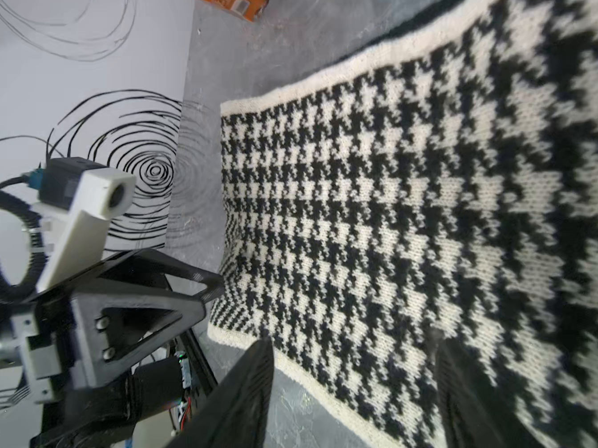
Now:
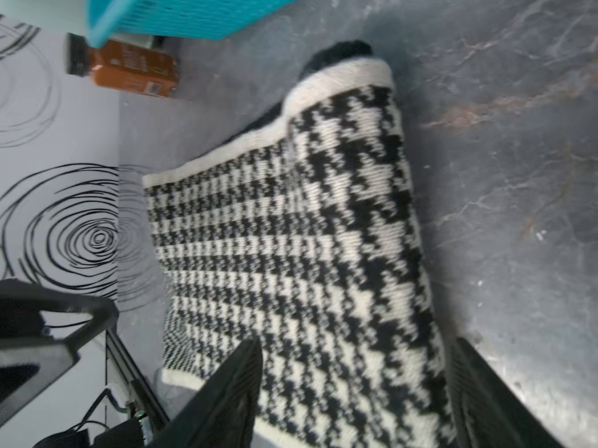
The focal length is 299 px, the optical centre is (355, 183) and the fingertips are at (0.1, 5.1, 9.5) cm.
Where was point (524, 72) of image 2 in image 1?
out of view
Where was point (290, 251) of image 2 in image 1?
[434, 200]
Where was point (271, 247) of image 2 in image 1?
[394, 194]
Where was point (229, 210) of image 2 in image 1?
[331, 146]
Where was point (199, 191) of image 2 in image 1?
[288, 123]
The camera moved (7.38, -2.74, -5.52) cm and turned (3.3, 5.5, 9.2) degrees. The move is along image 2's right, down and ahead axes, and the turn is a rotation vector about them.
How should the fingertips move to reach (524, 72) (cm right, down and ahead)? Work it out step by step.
Match in image 1: out of view, so can't triangulate
Depth by eye: about 13.7 cm
Right of the camera: about 7.8 cm
Down from the camera: about -4.7 cm
From the fingertips = (right, down, depth) - fingertips = (7.8, -4.7, 13.7) - (0.1, 5.1, 9.5) = (7.7, -9.8, 4.2) cm
Is that point where the fingertips would close? no
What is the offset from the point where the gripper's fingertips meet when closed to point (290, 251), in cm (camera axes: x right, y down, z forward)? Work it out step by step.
Match in image 1: (434, 200)
Lens distortion: small
With the camera's turn undone = (434, 200) rotated by (-3.3, -5.5, -9.2) degrees = (407, 206)
Disparity in x = 407 - 290 = 117 px
Pixels from centre = 407 - 355 = 52 px
Depth = (focal length * move right - pixels from centre * move ahead) / disparity = (299 * 7.38 - 52 * (-5.52)) / 117 = (2206.62 - (-287.04)) / 117 = 2493.66 / 117 = 21.3 cm
Right of the camera: about -4.6 cm
Down from the camera: about 4.6 cm
From the fingertips = (right, down, depth) - fingertips = (-4.6, 4.6, 21.3) - (0.1, 5.1, 9.5) = (-4.7, -0.5, 11.8) cm
Is that point where the fingertips would close? no
